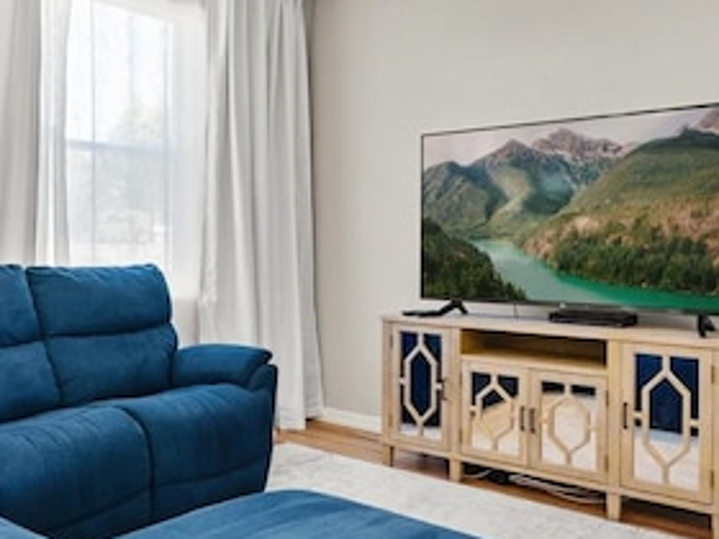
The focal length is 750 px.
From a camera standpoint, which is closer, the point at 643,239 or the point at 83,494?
the point at 83,494

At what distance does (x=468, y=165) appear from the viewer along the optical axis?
3.68m

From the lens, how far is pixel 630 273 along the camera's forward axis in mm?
3235

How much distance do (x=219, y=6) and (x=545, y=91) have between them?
1.76 metres

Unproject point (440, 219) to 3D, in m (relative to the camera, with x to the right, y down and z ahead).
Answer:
(0.38, -0.25, 3.78)

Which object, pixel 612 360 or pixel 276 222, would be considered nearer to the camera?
pixel 612 360

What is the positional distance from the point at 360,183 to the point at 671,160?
1.78m

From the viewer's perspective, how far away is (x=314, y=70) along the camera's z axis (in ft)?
15.1

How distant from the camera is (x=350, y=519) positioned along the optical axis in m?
1.64

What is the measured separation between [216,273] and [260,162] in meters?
0.68

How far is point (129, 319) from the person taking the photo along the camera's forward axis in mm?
3047

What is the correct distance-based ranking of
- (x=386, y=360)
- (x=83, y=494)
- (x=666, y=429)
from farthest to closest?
(x=386, y=360), (x=666, y=429), (x=83, y=494)

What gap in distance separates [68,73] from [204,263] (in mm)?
1211

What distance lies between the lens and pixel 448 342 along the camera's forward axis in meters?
3.48

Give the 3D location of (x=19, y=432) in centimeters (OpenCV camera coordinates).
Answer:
(-106, 50, 226)

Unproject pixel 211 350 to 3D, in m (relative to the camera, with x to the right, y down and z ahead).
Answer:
(-0.63, 0.34, 3.14)

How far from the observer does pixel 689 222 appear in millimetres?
3095

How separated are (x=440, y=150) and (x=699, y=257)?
1.27 meters

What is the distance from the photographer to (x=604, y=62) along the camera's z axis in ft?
11.5

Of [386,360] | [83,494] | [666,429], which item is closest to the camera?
[83,494]

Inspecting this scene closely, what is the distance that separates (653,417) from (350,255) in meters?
1.98

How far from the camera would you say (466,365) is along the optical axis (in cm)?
344
